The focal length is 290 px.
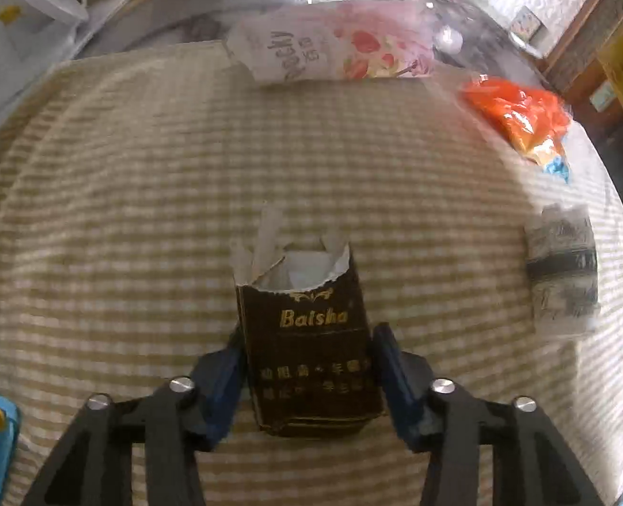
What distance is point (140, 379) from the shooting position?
105mm

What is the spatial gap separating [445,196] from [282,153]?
3.96 inches

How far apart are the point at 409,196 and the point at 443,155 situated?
51 millimetres

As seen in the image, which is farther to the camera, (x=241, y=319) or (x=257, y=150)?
(x=257, y=150)

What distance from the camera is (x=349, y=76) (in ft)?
0.62

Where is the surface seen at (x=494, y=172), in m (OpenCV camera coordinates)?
(0.135, -0.060, 0.181)

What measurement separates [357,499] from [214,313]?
0.361ft

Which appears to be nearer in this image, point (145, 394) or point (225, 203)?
point (145, 394)

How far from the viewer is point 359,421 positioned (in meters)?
0.09

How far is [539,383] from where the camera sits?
12.7cm

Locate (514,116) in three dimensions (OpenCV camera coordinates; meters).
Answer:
(0.159, -0.109, 0.171)

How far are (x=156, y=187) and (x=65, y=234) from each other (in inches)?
2.48

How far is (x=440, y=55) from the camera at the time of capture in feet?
0.81

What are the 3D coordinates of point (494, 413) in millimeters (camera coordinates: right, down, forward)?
(52, 46, 62)

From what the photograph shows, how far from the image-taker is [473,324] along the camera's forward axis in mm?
136

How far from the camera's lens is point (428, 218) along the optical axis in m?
0.15

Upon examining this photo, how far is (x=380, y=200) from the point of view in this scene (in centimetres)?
15.5

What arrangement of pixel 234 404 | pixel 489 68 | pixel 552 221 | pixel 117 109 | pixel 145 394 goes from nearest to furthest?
pixel 234 404
pixel 145 394
pixel 552 221
pixel 117 109
pixel 489 68

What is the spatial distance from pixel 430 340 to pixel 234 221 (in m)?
0.11

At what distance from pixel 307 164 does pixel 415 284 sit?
86 mm

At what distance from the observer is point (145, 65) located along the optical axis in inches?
7.04

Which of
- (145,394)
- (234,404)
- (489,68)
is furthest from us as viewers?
(489,68)

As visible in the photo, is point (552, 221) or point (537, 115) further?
point (537, 115)
